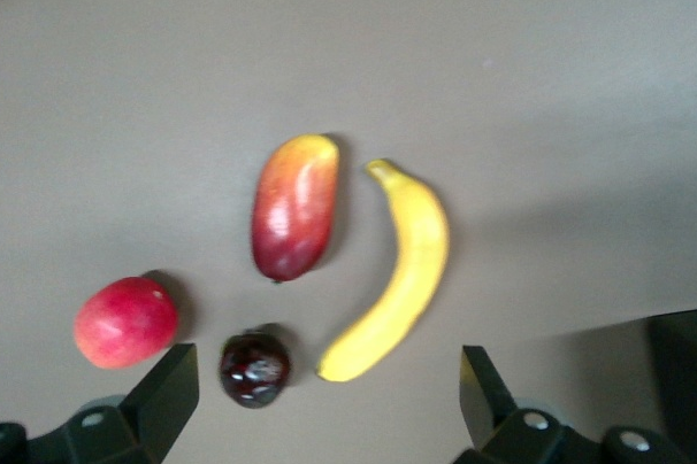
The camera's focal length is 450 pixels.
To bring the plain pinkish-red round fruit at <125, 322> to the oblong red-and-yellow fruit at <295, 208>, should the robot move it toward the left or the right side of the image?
right
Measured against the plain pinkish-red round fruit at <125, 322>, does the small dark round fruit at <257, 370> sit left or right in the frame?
right
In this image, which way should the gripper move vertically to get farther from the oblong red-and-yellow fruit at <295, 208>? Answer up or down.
down
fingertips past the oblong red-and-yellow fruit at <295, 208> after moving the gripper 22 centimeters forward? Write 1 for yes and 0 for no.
1
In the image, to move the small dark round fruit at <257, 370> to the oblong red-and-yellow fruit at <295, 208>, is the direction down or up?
up
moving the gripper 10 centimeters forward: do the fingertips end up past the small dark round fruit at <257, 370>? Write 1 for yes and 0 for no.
0
